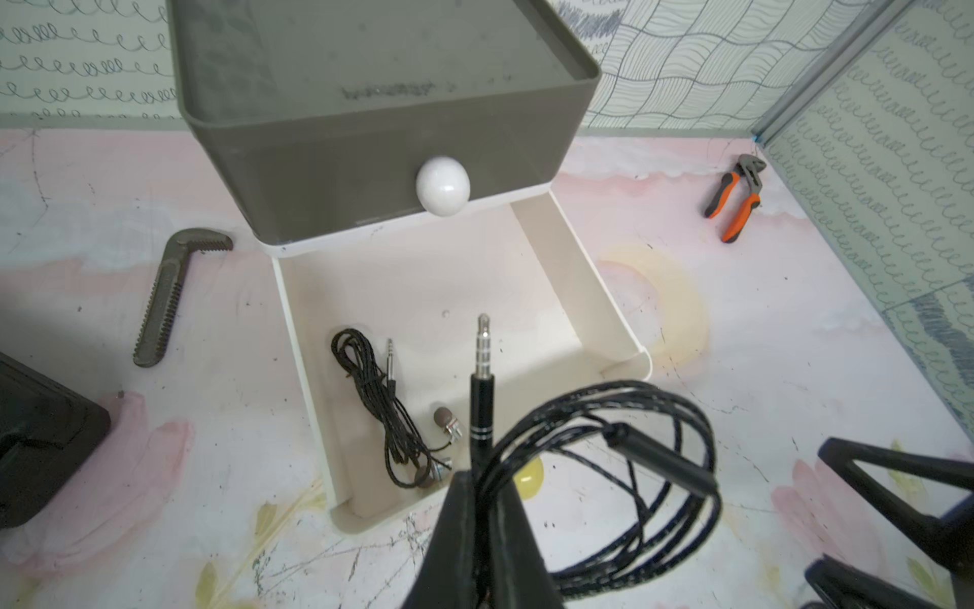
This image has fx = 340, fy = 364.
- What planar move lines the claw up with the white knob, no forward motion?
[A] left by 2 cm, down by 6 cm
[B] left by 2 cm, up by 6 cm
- [B]
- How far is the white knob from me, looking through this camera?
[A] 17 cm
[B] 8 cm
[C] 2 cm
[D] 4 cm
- [A]
